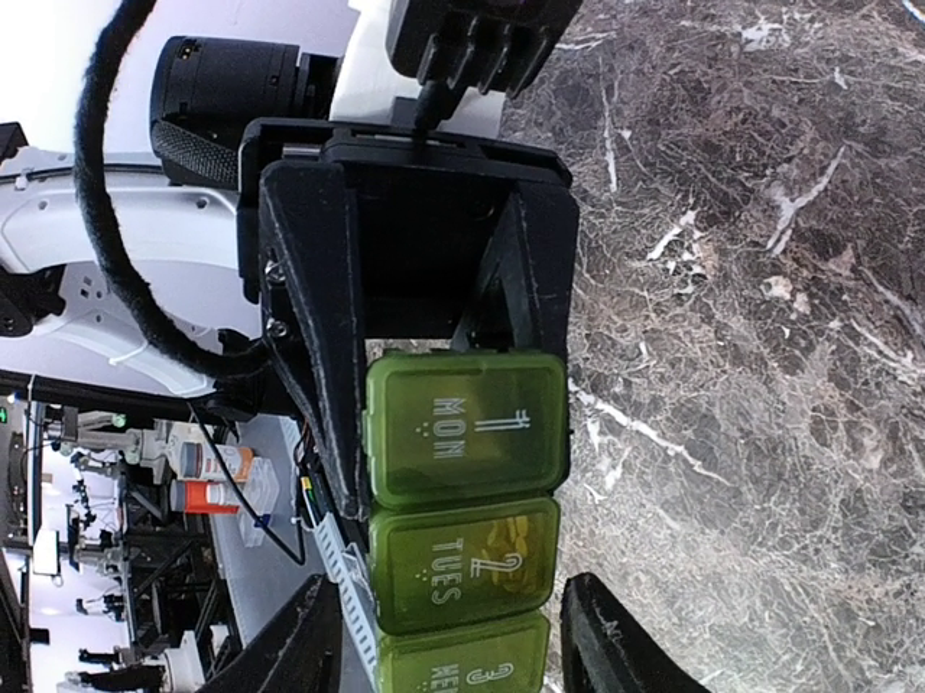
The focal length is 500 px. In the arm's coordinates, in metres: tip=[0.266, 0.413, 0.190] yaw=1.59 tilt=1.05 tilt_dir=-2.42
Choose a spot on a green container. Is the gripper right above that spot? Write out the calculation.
Green container: at (451, 569)
Going straight down, the gripper lands at: (450, 598)
Error right in the image ≈ 0.003 m
Error up in the image ≈ 0.008 m
Image right, in the arm's axes = (cos(yaw), sin(yaw)) = (cos(1.59), sin(1.59)) = (-0.019, 1.000)
Image up, in the arm's axes = (-sin(yaw), cos(yaw)) = (-1.000, -0.019)
Move = error right * image right + error up * image up = 0.003 * (-0.019, 1.000) + 0.008 * (-1.000, -0.019) = (-0.008, 0.003) m
Target = tip + move = (0.266, 0.413) + (-0.008, 0.003) = (0.258, 0.416) m
Distance to move = sqrt((-0.008)^2 + 0.003^2) = 0.009 m
Lined up (within 0.02 m)? 0.009 < 0.02, so yes
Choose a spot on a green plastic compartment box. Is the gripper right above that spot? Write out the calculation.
Green plastic compartment box: at (493, 657)
Going straight down, the gripper lands at: (450, 598)
Error right in the image ≈ 0.001 m
Error up in the image ≈ -0.016 m
Image right, in the arm's axes = (cos(yaw), sin(yaw)) = (cos(1.59), sin(1.59)) = (-0.019, 1.000)
Image up, in the arm's axes = (-sin(yaw), cos(yaw)) = (-1.000, -0.019)
Move = error right * image right + error up * image up = 0.001 * (-0.019, 1.000) + (-0.016) * (-1.000, -0.019) = (0.016, 0.001) m
Target = tip + move = (0.266, 0.413) + (0.016, 0.001) = (0.282, 0.414) m
Distance to move = sqrt(0.016^2 + 0.001^2) = 0.016 m
Lined up (within 0.02 m)? 0.016 < 0.02, so yes
